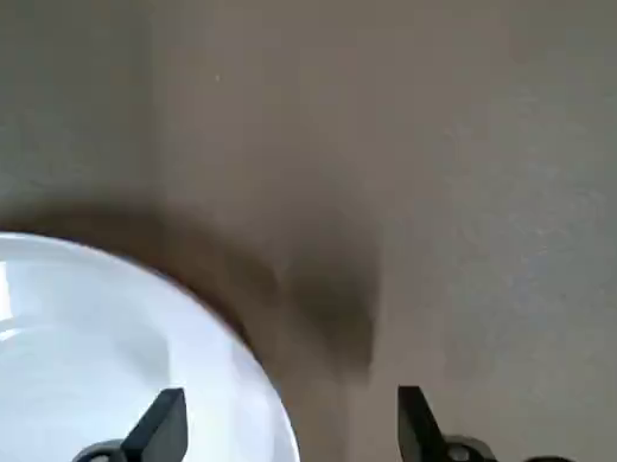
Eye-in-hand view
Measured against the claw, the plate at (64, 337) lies left.
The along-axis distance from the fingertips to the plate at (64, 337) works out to 0.6 inches.
